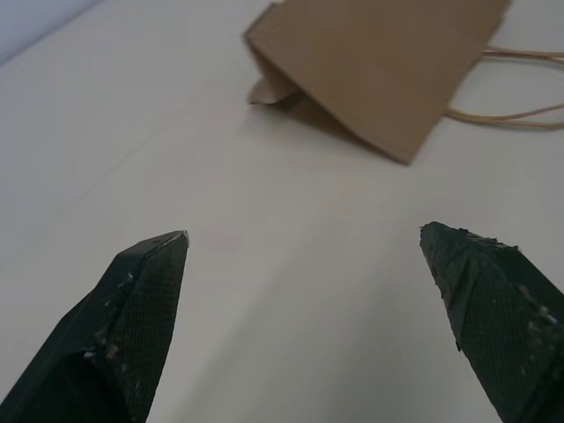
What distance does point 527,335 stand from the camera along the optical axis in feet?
0.203

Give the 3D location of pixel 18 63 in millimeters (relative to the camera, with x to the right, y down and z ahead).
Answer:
(-387, -222, 499)

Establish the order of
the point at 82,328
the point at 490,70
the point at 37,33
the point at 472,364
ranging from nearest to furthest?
1. the point at 82,328
2. the point at 472,364
3. the point at 490,70
4. the point at 37,33

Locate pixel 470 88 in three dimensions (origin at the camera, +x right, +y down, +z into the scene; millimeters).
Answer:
(147, -99, 271)

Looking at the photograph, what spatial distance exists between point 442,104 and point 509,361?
23.5 cm

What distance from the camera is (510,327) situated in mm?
66

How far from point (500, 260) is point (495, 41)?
0.994ft

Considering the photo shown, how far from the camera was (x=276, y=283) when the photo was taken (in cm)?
19.7

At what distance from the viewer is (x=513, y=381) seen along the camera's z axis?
6.6 centimetres

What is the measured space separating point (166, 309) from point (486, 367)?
0.073 metres

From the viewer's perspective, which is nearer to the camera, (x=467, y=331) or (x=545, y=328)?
(x=545, y=328)

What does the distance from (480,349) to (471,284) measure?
0.014 m

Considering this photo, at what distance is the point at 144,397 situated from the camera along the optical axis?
0.070m

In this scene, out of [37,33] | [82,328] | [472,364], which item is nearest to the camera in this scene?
[82,328]

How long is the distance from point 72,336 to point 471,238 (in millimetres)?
86

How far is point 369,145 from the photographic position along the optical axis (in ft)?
0.847

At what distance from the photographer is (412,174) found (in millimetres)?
237

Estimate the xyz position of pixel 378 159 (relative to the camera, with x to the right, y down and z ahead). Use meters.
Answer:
(0.069, -0.040, 0.251)

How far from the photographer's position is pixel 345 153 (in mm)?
259

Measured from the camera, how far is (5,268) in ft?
0.898

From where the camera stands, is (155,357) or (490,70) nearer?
(155,357)

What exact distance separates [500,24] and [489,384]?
339 millimetres

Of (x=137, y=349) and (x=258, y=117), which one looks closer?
(x=137, y=349)
